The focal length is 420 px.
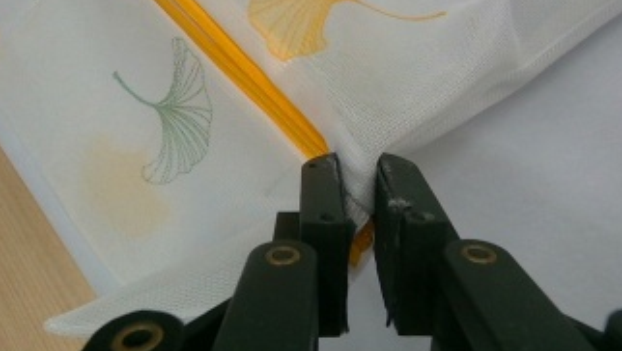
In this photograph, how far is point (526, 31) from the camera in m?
0.124

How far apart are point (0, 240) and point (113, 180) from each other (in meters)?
0.065

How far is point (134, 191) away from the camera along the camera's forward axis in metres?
0.179

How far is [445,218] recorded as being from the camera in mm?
76

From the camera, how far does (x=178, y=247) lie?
165 mm

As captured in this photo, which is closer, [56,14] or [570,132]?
[570,132]

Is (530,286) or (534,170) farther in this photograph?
(534,170)

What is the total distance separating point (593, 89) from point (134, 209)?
0.579 feet

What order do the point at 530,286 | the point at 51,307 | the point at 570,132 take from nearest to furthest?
the point at 530,286
the point at 570,132
the point at 51,307

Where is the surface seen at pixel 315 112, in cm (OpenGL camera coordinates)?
(0.2, 2.0, -13.5)

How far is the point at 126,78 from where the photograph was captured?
198mm

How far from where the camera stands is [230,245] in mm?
152

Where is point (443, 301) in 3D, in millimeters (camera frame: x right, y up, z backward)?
(24, -22, -73)

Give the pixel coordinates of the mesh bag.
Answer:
(424, 70)

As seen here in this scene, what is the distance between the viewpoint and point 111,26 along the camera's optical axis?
0.685ft

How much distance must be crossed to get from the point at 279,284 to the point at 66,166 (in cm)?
17.0

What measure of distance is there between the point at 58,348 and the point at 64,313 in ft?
0.047

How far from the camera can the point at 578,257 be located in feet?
0.395
